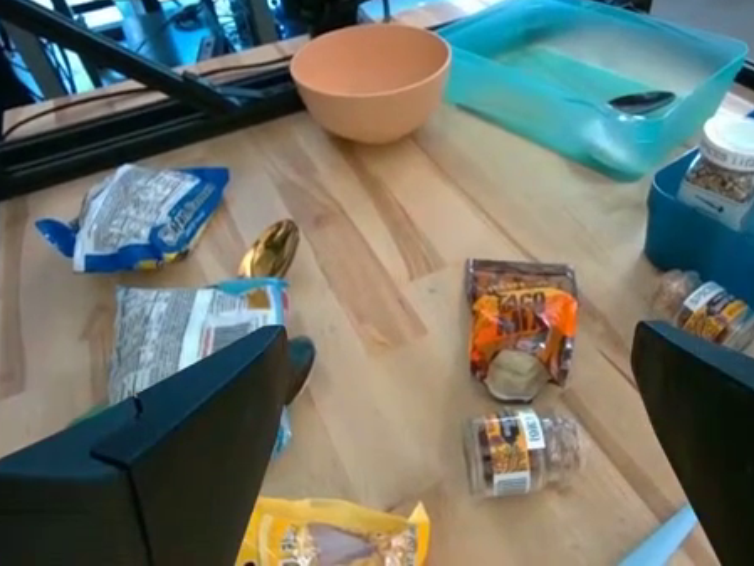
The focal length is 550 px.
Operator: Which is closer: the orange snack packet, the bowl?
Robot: The orange snack packet.
